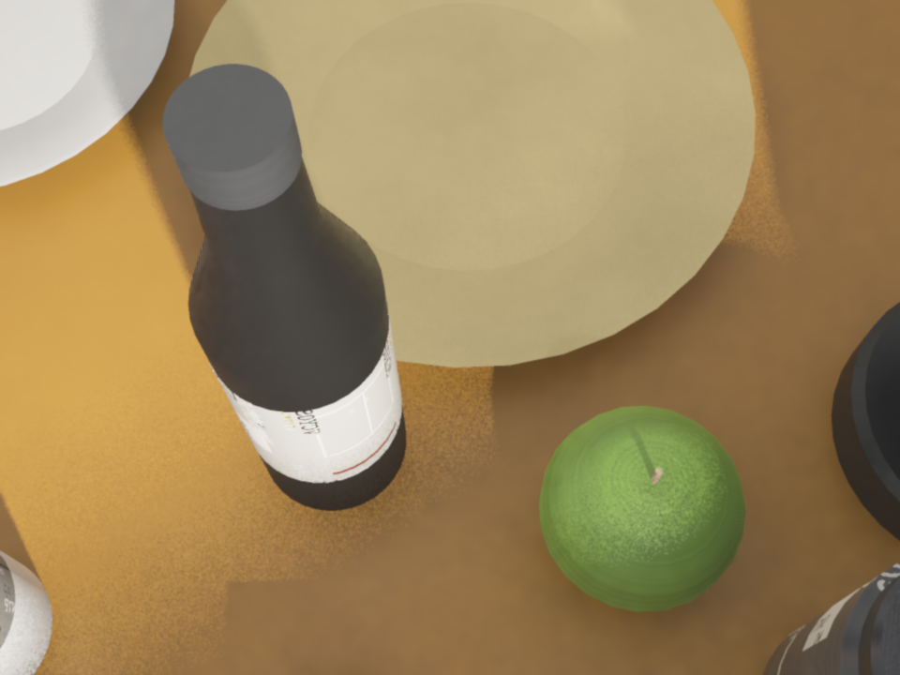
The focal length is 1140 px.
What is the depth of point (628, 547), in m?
0.391
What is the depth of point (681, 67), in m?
0.532
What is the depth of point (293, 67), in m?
0.542
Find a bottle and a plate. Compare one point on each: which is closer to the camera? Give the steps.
Bottle: pixel (285, 295), depth ≈ 31.2 cm
Plate: pixel (512, 155), depth ≈ 52.6 cm
Depths: 31.2 < 52.6
Closer: bottle
